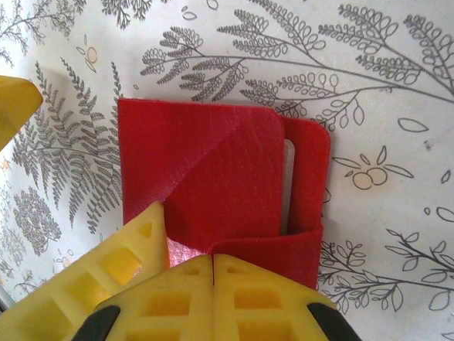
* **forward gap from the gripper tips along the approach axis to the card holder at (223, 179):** 1.4 cm
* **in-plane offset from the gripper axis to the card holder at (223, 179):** 0.3 cm to the right, 2.4 cm up
